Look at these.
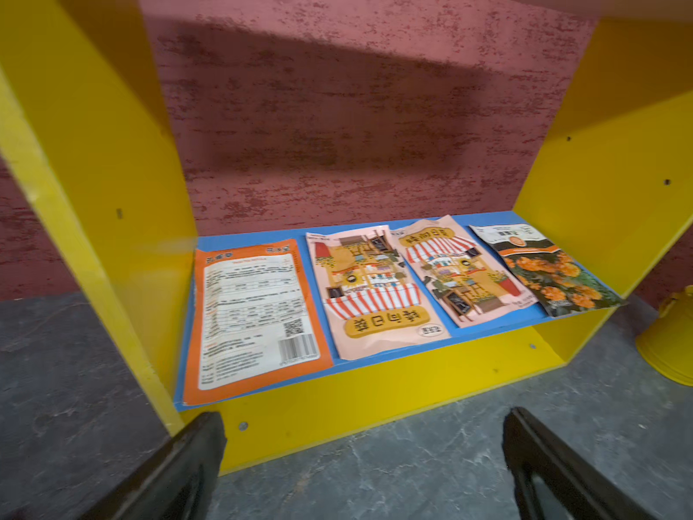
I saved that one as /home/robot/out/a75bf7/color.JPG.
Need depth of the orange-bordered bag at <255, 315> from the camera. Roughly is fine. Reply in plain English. About 28 cm from the camera.
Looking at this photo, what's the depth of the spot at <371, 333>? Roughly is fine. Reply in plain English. That's 27 cm.
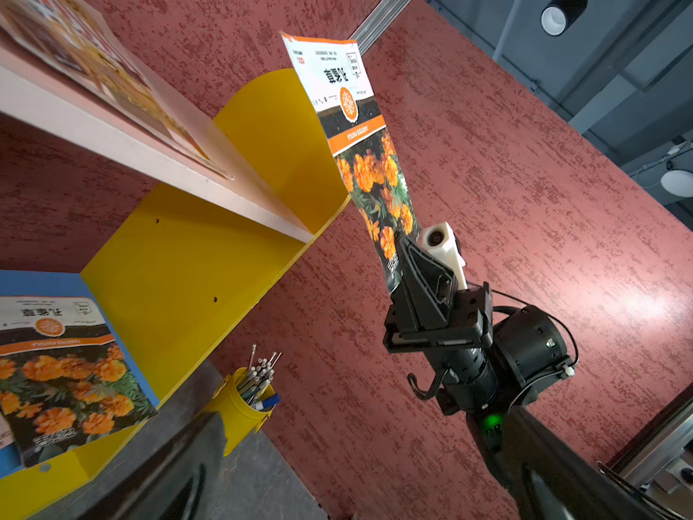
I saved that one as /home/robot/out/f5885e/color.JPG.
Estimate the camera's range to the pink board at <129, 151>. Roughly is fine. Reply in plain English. The depth is 13 cm.
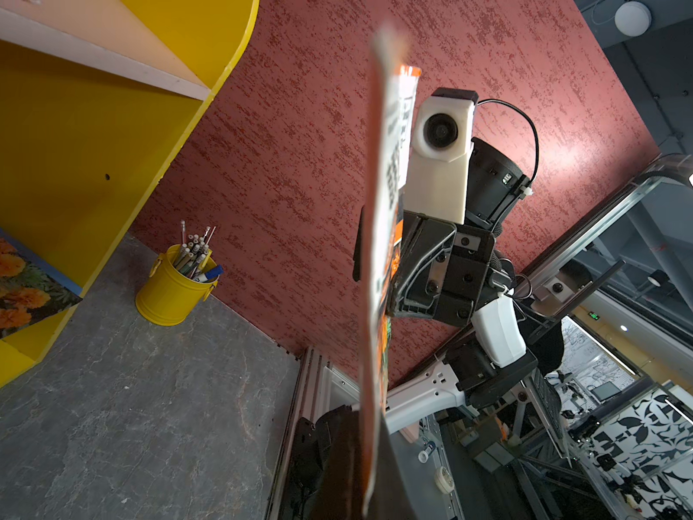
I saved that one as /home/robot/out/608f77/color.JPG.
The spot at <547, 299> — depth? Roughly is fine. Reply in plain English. The spot at <547, 299> sits about 72 cm away.
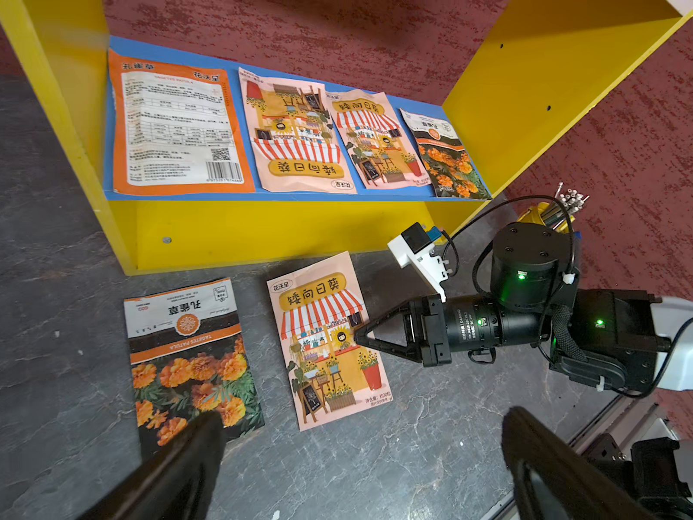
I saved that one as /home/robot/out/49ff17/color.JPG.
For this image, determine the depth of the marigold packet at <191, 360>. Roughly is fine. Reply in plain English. It's roughly 34 cm from the lens.
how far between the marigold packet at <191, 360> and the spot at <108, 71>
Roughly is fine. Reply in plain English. They're about 29 cm apart.
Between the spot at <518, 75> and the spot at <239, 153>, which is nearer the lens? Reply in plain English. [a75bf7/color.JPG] The spot at <239, 153>, by the look of it.
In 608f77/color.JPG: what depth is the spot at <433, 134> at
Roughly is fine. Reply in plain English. It's roughly 19 cm from the lens.
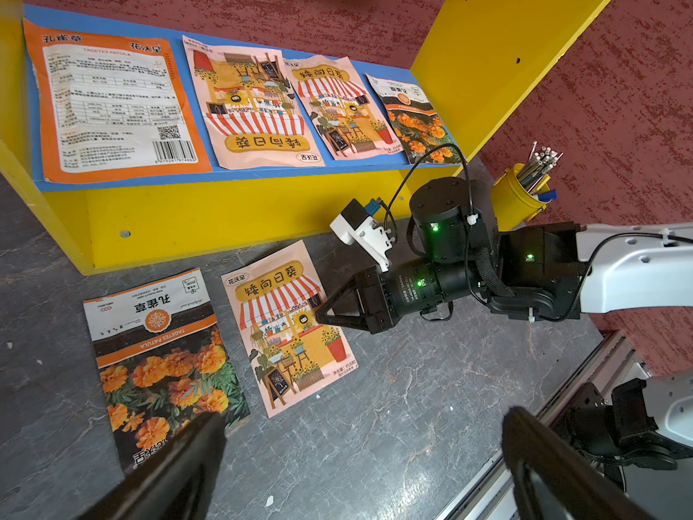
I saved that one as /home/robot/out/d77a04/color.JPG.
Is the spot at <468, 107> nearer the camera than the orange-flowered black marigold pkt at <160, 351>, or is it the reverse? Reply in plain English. The orange-flowered black marigold pkt at <160, 351>, it seems.
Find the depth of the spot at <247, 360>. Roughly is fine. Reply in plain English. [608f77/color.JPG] It's 65 cm away.
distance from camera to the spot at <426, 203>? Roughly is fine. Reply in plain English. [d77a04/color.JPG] I'd say 27 cm.
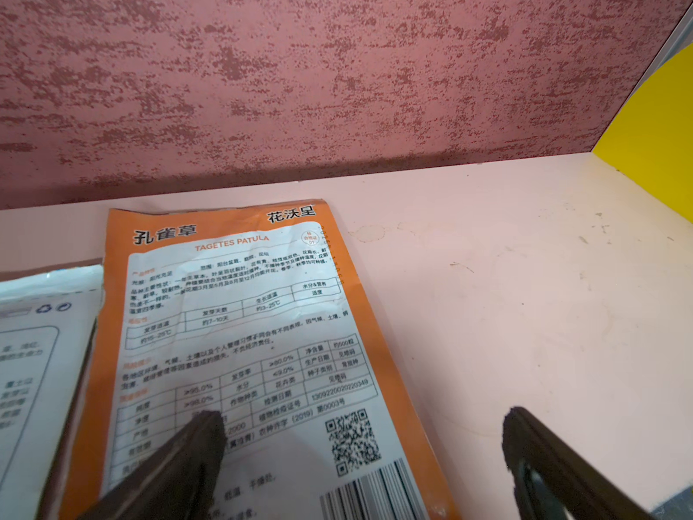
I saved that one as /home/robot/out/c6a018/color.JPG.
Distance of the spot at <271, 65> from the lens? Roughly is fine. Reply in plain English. I'd estimate 27 cm.
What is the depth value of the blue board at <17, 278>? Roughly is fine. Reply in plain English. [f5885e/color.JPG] Looks like 34 cm.
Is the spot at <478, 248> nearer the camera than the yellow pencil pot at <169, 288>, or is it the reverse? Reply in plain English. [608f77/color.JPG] The spot at <478, 248> sits closer.
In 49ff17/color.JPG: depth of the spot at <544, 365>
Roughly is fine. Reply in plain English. 53 cm or so.
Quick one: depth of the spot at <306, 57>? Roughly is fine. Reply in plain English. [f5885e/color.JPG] Depth: 18 cm.
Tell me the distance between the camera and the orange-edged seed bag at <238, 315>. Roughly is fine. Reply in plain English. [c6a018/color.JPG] Its depth is about 13 cm.
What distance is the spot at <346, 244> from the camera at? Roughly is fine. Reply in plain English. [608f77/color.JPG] 72 cm or so.
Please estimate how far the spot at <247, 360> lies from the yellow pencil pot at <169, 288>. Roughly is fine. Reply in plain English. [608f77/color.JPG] The distance is about 22 cm.
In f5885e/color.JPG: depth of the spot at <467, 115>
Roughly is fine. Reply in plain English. Somewhere near 66 cm.
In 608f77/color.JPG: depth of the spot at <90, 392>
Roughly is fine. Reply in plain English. It's about 42 cm away.
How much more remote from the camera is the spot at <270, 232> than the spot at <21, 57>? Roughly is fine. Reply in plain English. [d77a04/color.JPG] Looks like 17 cm.
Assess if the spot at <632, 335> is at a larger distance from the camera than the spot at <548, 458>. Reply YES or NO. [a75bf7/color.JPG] YES
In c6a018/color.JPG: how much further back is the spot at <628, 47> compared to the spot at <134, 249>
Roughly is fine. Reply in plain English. The spot at <628, 47> is farther by 26 cm.
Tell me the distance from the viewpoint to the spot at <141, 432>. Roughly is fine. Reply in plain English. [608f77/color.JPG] It's 43 cm away.
